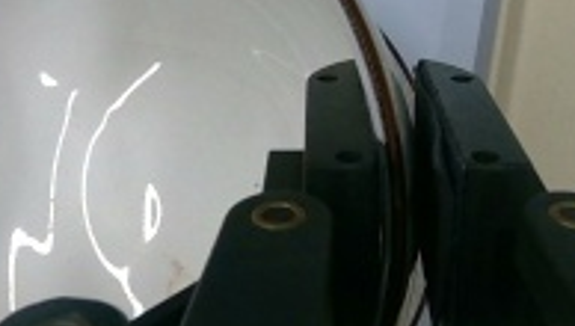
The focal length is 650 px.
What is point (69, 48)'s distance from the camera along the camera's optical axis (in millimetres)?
170

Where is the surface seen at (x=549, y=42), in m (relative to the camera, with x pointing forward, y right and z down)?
(0.215, 0.091, -0.042)

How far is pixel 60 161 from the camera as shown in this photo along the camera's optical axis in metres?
0.180

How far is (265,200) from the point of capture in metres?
0.079

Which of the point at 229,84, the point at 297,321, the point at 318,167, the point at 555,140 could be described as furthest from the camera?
the point at 555,140

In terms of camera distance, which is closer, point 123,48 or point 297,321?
point 297,321

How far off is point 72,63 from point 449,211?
121mm

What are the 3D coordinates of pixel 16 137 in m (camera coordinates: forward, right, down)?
(0.179, -0.072, -0.007)

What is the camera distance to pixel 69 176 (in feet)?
0.589

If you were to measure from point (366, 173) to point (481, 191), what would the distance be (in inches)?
0.58

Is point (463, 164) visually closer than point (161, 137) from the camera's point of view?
Yes

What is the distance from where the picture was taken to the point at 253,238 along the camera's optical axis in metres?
0.073

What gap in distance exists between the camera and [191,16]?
0.155m

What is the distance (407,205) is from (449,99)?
0.059ft

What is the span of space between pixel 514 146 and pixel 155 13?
0.103 meters

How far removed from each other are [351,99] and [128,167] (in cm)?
9.2

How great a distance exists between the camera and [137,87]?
171 millimetres

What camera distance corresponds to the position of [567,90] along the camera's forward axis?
0.213 m

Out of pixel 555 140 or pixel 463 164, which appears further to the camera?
pixel 555 140

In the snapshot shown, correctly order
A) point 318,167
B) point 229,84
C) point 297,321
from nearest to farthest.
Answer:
point 297,321
point 318,167
point 229,84

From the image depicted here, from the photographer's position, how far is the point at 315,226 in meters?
0.074

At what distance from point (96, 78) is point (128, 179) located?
1.09 inches

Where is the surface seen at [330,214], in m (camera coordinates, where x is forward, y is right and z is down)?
(0.076, 0.005, 0.006)
